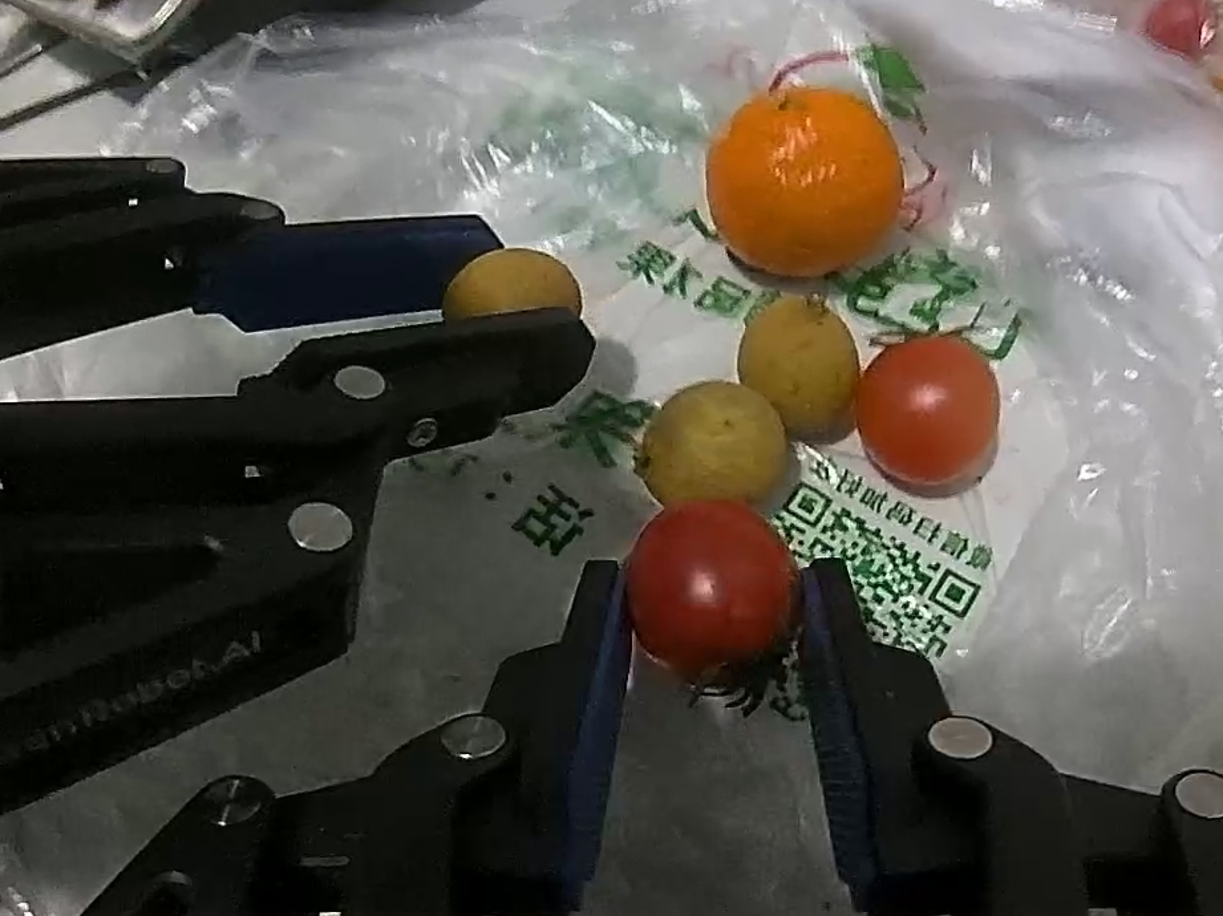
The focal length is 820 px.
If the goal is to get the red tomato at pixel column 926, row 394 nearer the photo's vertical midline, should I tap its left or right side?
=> right
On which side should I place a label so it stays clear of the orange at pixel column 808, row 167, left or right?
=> left
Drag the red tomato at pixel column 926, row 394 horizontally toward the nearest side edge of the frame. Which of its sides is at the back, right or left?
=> left
